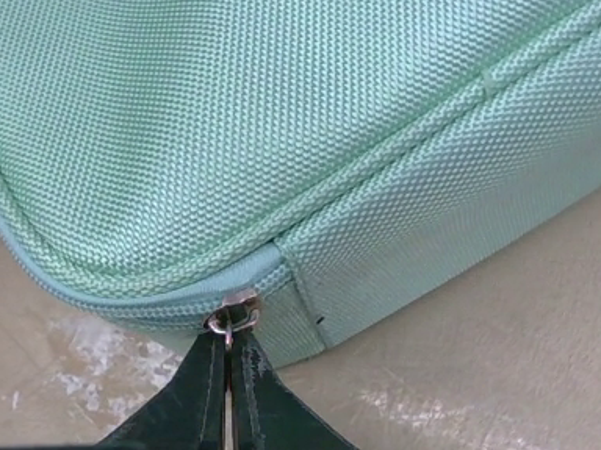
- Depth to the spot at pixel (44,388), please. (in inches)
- 8.4 in from the camera.
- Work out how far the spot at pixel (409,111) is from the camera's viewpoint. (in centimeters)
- 13.3 cm.
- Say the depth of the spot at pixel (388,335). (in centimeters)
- 20.5 cm.
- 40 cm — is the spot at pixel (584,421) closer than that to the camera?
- yes
